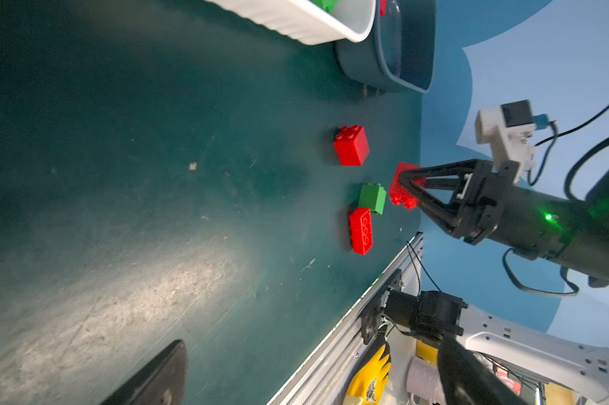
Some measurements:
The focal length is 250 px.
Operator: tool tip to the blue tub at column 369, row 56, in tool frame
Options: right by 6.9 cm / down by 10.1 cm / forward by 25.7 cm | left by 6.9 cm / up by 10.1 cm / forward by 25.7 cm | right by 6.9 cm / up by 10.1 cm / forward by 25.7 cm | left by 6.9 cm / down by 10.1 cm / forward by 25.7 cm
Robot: right by 6.9 cm / up by 10.1 cm / forward by 25.7 cm
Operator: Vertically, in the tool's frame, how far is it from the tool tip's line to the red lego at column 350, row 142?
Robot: Up by 1.1 cm.
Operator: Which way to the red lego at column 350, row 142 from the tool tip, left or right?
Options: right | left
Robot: right
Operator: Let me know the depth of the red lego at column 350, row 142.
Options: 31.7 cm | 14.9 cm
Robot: 31.7 cm
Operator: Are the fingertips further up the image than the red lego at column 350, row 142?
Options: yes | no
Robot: no
